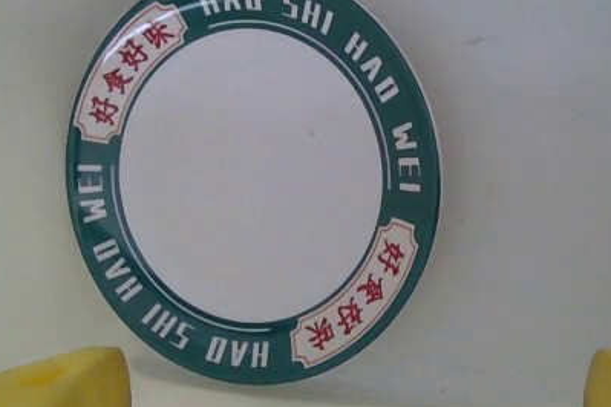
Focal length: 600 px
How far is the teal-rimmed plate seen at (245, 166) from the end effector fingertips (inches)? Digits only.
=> 7.0
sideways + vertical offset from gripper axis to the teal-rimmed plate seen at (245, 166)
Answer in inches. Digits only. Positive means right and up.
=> -1.9, -1.9
